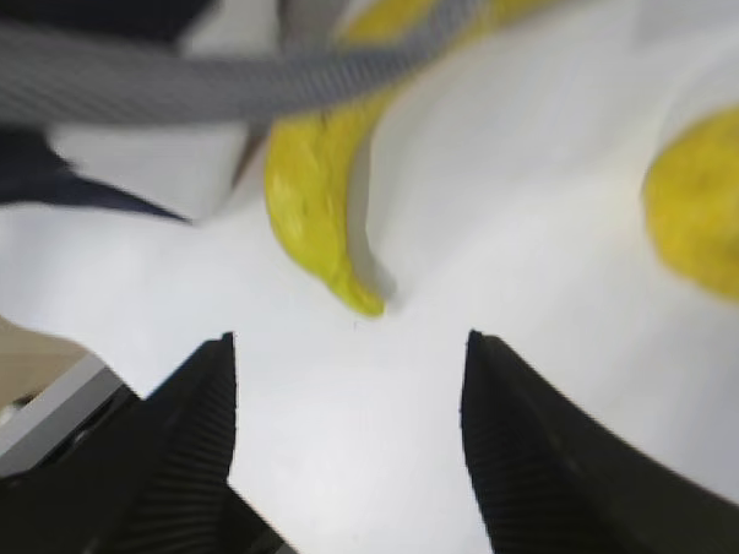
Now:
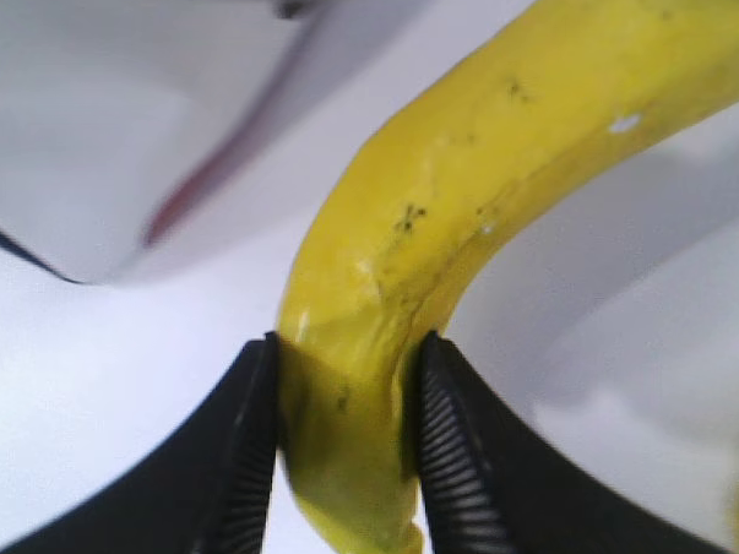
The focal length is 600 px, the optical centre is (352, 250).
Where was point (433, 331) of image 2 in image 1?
on the gripper
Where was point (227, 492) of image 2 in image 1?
on the gripper
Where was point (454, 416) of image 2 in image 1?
on the gripper
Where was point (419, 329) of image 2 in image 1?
moved
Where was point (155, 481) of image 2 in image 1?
on the gripper
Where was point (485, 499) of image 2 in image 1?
on the gripper
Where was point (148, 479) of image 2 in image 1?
on the gripper
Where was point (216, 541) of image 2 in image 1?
on the gripper
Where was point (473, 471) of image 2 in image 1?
on the gripper
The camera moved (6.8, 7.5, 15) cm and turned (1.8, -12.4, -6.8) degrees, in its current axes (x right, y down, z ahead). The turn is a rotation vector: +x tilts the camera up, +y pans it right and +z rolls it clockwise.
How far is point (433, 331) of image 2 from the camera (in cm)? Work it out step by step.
In image 1: it moves with the camera, so can't triangulate
Depth by eye: about 11.7 cm
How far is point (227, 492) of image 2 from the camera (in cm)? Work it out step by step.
In image 1: it moves with the camera, so can't triangulate
Depth by eye: about 7.0 cm
